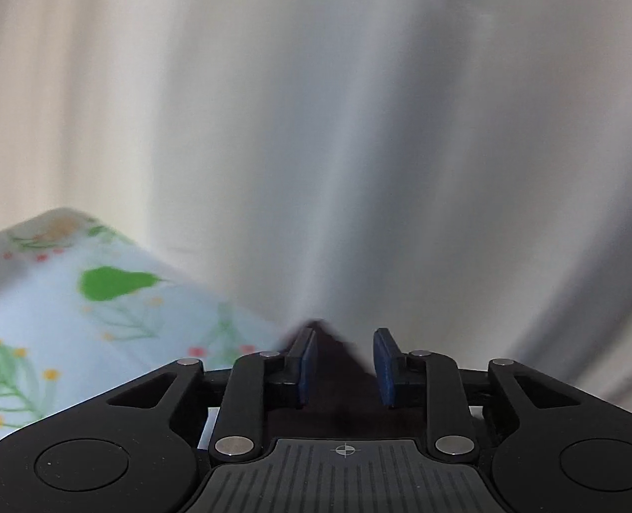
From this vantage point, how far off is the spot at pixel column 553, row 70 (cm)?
around 20.4cm

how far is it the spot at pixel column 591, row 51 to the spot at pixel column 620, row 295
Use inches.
around 8.0in

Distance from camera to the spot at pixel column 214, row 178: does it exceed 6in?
yes

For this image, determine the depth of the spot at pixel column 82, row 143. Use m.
around 0.397m

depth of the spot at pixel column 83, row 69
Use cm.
around 34.4cm

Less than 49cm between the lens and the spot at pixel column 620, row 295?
yes

